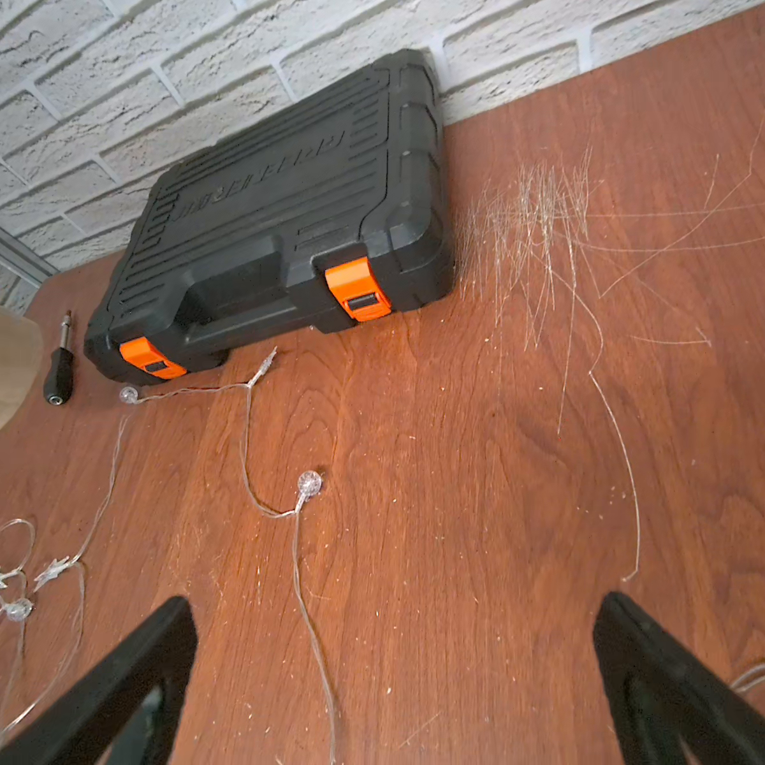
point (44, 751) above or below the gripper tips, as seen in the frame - Below
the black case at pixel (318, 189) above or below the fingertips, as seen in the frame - Above
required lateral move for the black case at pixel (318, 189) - Left
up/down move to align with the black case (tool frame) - 5.7 centimetres up
